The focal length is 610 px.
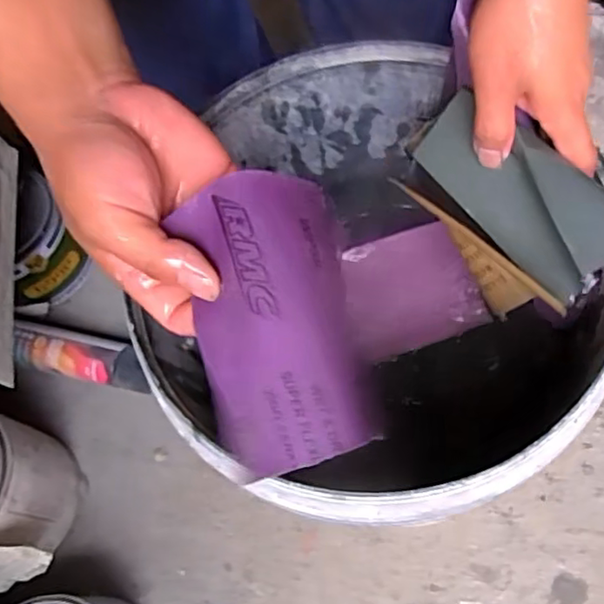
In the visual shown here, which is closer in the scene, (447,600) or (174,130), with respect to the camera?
(174,130)

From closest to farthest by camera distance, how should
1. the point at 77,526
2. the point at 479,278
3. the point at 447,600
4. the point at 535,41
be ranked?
the point at 535,41, the point at 479,278, the point at 447,600, the point at 77,526

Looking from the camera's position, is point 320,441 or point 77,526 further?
point 77,526

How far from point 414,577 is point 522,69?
511 millimetres

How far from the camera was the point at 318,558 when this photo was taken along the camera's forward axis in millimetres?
643

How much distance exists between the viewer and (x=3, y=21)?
12.26 inches

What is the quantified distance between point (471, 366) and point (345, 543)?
0.266 meters

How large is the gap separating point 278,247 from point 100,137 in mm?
90

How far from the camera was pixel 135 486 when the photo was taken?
0.728 meters

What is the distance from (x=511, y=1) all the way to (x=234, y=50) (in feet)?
1.243

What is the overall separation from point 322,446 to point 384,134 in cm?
30.5

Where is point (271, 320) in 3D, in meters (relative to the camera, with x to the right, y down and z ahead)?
(-0.011, 0.010, 0.289)

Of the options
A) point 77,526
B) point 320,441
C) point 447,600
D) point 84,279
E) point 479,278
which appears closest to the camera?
point 320,441

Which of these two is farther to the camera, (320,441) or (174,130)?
(174,130)

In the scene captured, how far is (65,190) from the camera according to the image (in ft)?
1.006

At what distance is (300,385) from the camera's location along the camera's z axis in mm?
281

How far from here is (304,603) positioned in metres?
0.628

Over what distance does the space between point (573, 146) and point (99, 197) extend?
0.812 feet

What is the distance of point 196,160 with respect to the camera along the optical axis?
0.338 m

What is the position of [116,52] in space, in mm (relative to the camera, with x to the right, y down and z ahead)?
(-82, -118, 330)

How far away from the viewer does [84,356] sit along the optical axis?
75.1cm

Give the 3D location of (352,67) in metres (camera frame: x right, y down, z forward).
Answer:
(0.041, -0.163, 0.444)

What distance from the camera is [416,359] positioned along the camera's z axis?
520 millimetres
